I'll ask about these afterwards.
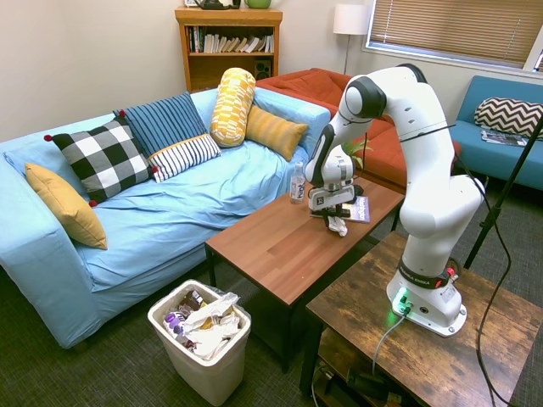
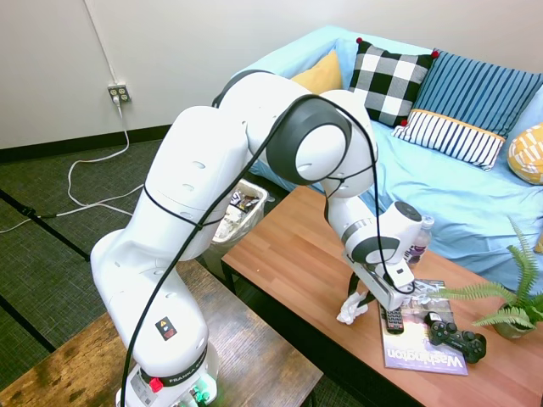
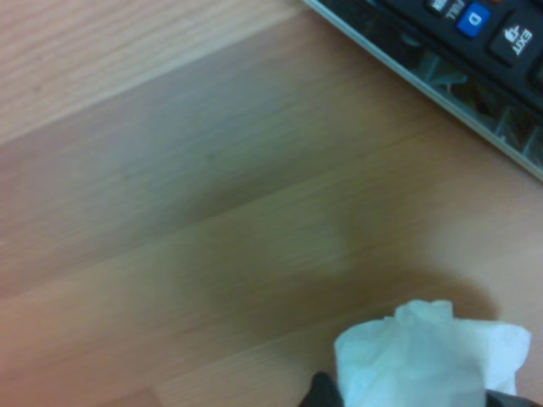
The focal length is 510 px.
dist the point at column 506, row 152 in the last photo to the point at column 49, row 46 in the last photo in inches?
5.4 inches
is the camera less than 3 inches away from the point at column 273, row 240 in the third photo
no
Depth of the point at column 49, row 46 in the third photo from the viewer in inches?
5.8 inches
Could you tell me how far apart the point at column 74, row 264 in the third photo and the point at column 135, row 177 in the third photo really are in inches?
1.4 inches
